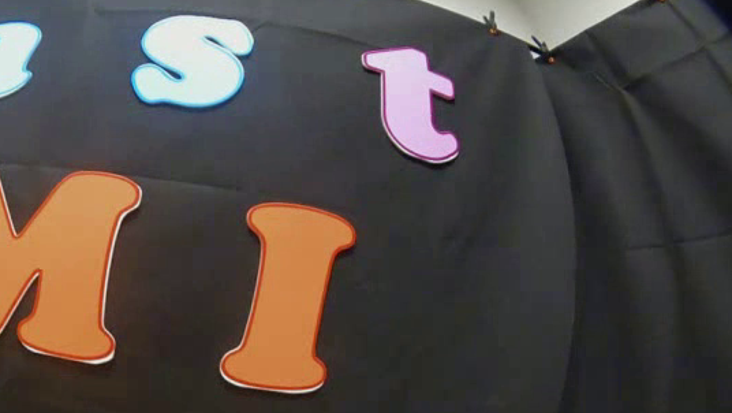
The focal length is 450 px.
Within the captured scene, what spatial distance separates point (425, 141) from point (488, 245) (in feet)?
0.720

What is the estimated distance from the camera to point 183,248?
558mm

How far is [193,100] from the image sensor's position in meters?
0.629

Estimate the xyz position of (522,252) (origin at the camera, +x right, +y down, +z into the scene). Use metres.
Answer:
(0.298, 0.072, 0.782)

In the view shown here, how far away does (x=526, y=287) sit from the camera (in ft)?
2.518

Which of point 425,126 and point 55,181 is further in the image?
point 425,126

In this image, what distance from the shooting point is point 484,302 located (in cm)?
72.5

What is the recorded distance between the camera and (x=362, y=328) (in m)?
0.633

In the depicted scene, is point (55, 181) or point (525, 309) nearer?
point (55, 181)

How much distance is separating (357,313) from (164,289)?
11.16 inches

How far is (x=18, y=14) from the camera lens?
0.594 meters

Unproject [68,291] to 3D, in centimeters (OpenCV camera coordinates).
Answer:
(-39.3, 11.9, 47.6)

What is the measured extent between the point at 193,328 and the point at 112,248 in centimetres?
17.1

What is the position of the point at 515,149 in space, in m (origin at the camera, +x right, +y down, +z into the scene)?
(0.310, -0.141, 0.841)

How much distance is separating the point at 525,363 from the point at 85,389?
0.743m

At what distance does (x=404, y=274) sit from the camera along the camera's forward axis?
0.681m

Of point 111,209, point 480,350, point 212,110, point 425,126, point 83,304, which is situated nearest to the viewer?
point 83,304

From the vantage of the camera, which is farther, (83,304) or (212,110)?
(212,110)

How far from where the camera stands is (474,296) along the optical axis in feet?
2.369

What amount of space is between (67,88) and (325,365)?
2.092 feet

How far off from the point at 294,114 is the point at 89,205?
350mm

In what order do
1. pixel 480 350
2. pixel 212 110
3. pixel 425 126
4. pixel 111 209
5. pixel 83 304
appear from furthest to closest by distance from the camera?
pixel 425 126, pixel 480 350, pixel 212 110, pixel 111 209, pixel 83 304

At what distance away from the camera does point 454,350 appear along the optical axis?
686mm
